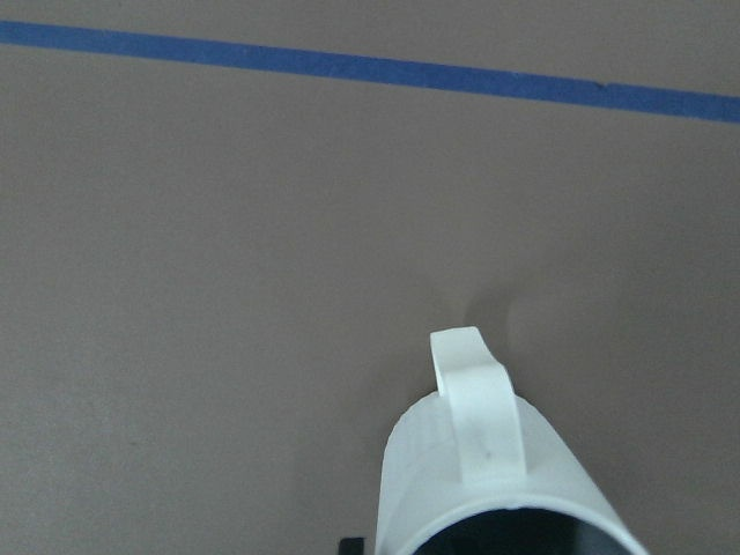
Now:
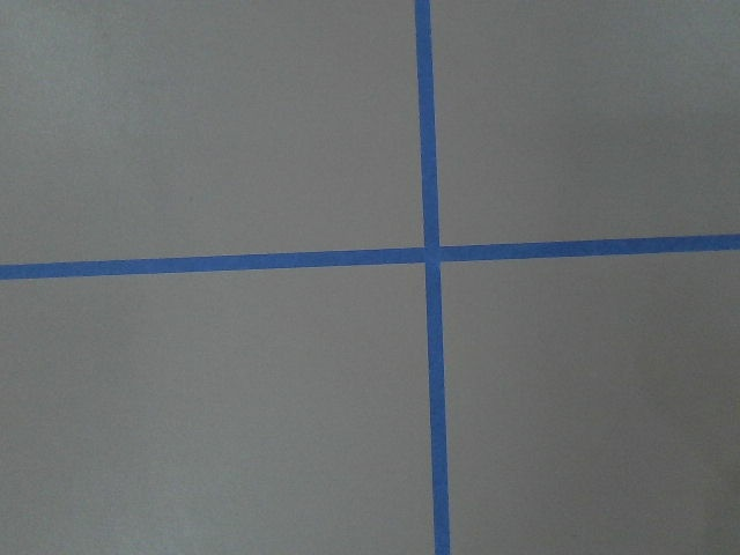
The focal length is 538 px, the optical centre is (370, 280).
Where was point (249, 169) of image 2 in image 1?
out of view
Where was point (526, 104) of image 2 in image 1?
out of view
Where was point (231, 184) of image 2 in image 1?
out of view
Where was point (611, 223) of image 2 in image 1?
[231, 16]
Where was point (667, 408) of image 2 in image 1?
[272, 300]
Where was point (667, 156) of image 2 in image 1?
out of view
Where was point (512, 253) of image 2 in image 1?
[92, 43]
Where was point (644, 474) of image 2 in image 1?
[229, 382]
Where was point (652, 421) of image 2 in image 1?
[249, 314]
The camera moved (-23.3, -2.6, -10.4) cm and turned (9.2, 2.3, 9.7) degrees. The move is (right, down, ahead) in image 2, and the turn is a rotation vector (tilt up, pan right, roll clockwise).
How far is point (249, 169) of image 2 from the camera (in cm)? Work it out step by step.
Same point in image 1: out of view, so can't triangulate
Estimated depth ≈ 35.4 cm
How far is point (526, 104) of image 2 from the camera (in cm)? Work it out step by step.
Same point in image 1: out of view, so can't triangulate
Estimated depth ≈ 34.3 cm
